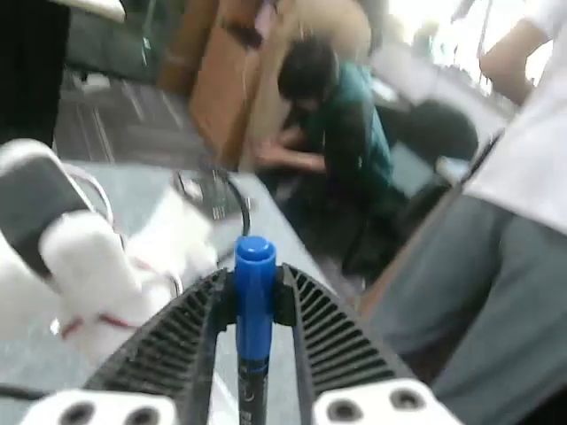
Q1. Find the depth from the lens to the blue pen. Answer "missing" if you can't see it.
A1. 0.13 m.

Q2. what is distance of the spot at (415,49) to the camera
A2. 1.93 m.

